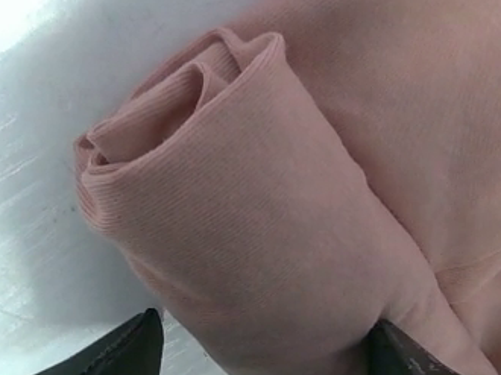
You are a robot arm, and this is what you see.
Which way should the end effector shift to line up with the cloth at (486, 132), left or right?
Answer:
The answer is right.
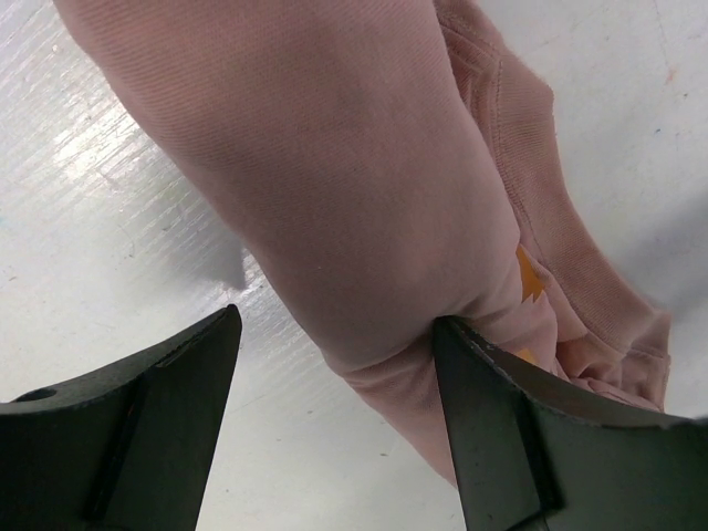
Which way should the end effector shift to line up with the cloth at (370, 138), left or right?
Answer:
The answer is right.
